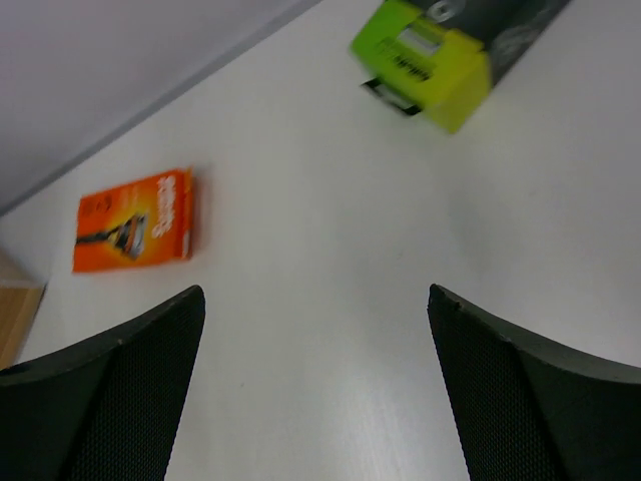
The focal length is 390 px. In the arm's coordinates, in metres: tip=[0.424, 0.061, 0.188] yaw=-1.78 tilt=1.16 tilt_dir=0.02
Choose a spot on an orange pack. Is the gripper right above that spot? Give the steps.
Orange pack: at (134, 224)
Spot straight below the gripper: (420, 316)
Error right in the image ≈ -0.307 m
Error up in the image ≈ 0.109 m
Image right, in the arm's axes = (cos(yaw), sin(yaw)) = (cos(-1.78), sin(-1.78)) = (-0.208, -0.978)
Image up, in the arm's axes = (-sin(yaw), cos(yaw)) = (0.978, -0.208)
Move = error right × image right + error up × image up = -0.307 × (-0.208, -0.978) + 0.109 × (0.978, -0.208) = (0.170, 0.278) m
Goal = tip + move = (0.424, 0.061) + (0.170, 0.278) = (0.594, 0.339) m
Distance to move = √(0.170² + 0.278²) = 0.326 m
Lined up (within 0.02 m)? 0.326 ≥ 0.02, so no
